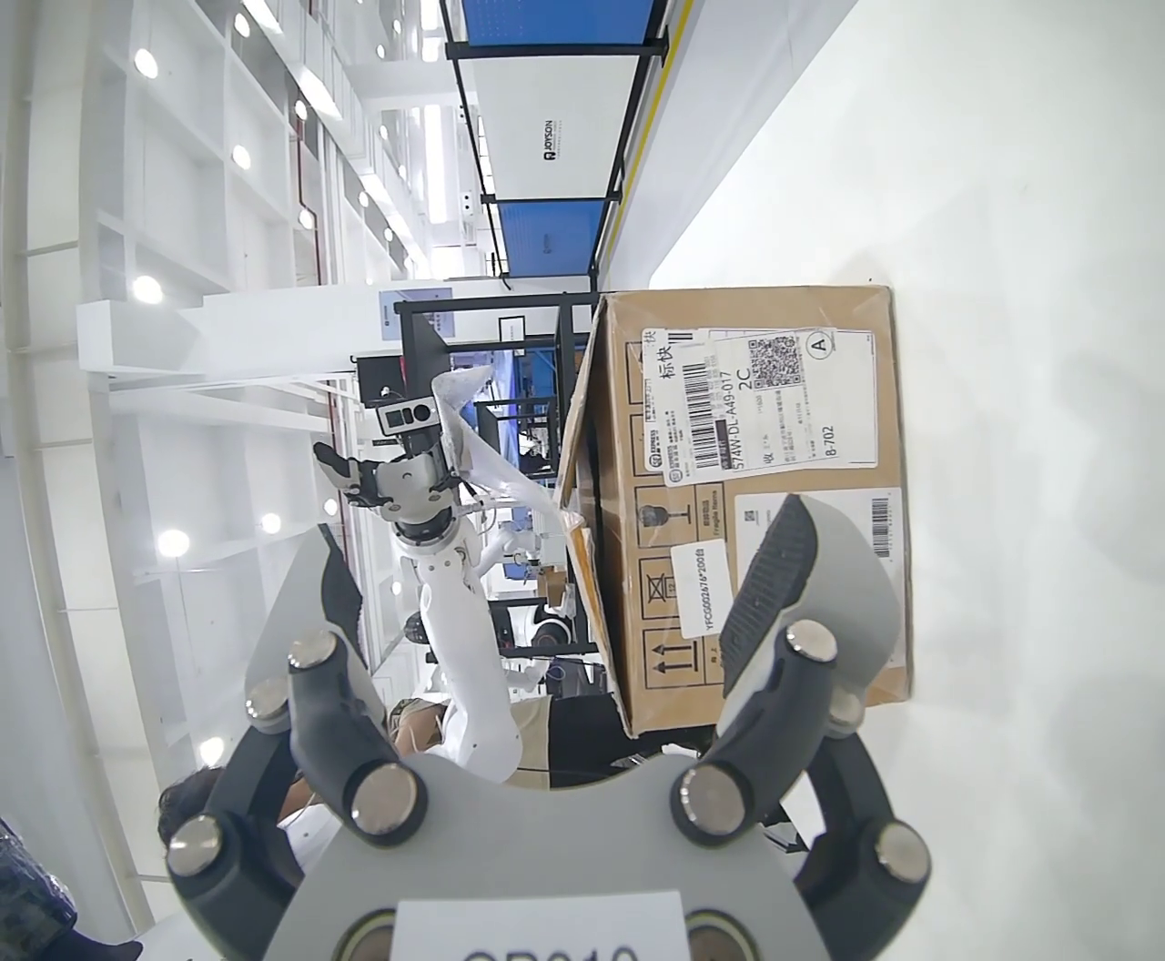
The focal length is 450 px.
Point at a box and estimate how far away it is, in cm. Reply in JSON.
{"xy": [770, 395], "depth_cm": 23.4}
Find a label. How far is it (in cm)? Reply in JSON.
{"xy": [697, 565], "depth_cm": 23.5}
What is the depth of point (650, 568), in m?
0.235
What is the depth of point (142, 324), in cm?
307.6
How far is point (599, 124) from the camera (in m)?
2.713
